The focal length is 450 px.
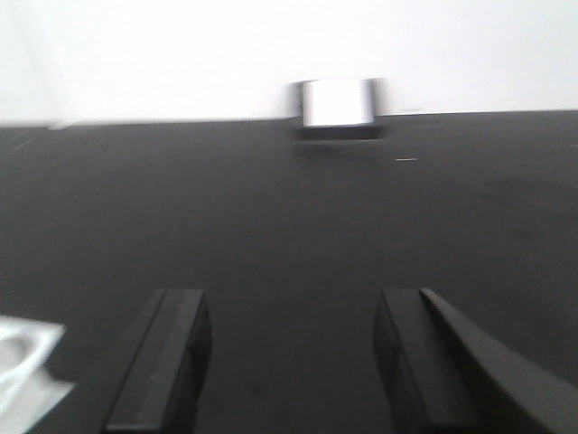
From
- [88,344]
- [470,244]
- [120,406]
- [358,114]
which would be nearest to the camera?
[120,406]

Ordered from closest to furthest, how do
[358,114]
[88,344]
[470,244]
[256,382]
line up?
[256,382] → [88,344] → [470,244] → [358,114]

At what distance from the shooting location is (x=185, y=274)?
0.491 metres

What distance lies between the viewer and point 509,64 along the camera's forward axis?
2.369 feet

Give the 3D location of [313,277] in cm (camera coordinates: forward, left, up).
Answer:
(47.8, -2.6, -8.1)

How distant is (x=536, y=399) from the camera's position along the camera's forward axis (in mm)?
68

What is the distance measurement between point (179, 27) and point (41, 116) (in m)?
0.325

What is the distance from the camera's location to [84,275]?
0.499 metres

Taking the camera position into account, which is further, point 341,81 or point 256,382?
point 341,81

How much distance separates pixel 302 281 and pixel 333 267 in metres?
0.040

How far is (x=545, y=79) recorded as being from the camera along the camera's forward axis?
73.2cm

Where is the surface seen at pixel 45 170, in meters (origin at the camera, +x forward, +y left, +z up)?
(0.696, 0.377, 0.048)

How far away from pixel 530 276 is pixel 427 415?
0.448m

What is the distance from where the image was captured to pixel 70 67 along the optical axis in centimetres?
77.1

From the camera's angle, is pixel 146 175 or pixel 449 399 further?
pixel 146 175

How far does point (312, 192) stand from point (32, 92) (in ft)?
1.827

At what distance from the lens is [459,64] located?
0.727m

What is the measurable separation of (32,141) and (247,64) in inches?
15.65

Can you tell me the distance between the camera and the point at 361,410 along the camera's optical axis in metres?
0.357

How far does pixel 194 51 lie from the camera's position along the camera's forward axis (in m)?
0.742

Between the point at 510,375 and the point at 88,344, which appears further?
the point at 88,344

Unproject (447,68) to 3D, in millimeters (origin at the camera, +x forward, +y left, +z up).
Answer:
(731, -257, 217)

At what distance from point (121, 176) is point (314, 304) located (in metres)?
0.380
